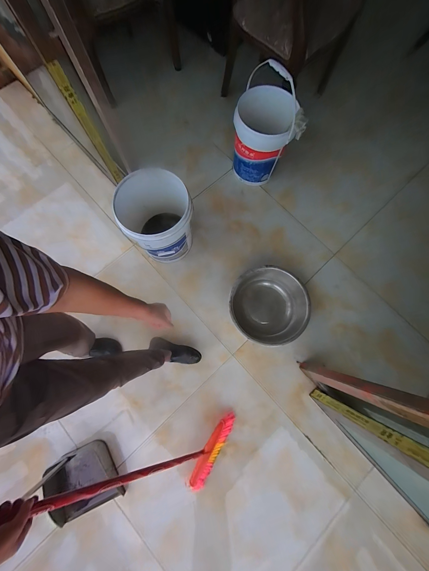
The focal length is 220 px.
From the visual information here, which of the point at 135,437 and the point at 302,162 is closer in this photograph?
the point at 135,437

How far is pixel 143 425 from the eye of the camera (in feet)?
3.290

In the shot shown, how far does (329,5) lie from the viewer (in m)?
0.888

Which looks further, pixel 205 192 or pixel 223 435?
pixel 205 192

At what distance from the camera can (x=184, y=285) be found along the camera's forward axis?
1136 millimetres

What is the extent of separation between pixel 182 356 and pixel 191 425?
0.334 meters

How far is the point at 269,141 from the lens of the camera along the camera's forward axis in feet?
3.307

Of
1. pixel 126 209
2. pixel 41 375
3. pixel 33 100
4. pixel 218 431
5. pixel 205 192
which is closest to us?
pixel 41 375

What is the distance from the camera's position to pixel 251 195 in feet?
4.353

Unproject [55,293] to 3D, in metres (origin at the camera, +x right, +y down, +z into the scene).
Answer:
(-0.213, 0.011, 0.289)

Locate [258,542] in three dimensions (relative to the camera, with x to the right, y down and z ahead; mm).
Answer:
(189, 1110, 929)

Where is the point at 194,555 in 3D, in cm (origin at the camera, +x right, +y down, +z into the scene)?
(-8.8, 118.1, 94.2)

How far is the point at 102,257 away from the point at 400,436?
136.3 cm

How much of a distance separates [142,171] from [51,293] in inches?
29.66

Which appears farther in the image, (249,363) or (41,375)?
(249,363)

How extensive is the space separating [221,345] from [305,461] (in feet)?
2.224

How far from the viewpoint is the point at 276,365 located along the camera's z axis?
3.599ft

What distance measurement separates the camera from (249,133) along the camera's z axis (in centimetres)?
100.9

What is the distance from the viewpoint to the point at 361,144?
52.25 inches

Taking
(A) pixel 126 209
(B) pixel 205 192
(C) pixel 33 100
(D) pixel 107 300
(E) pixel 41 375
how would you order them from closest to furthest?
(D) pixel 107 300, (E) pixel 41 375, (A) pixel 126 209, (B) pixel 205 192, (C) pixel 33 100

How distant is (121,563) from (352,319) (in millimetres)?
1809

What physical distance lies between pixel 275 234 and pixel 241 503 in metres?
1.373

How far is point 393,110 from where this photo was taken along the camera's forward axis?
1456mm
